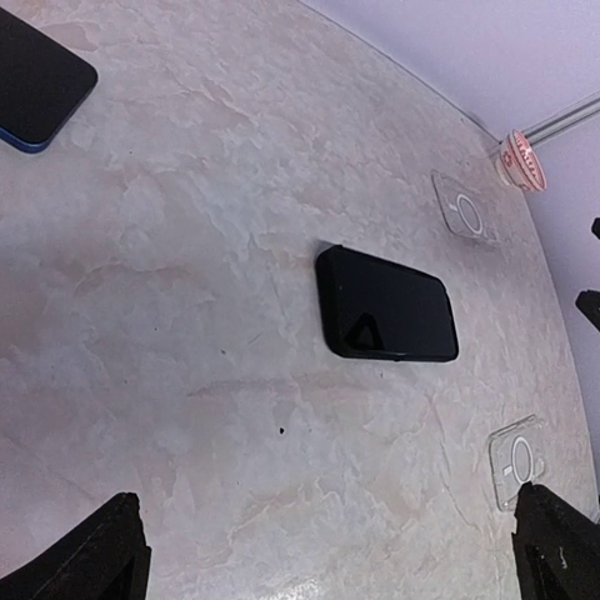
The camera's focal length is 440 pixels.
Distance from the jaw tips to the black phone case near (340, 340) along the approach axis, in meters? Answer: 0.174
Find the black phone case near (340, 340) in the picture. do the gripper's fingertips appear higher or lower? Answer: Lower.
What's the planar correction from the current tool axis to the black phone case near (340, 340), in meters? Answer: right 0.010, then down 0.056
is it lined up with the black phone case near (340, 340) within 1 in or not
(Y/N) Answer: N.
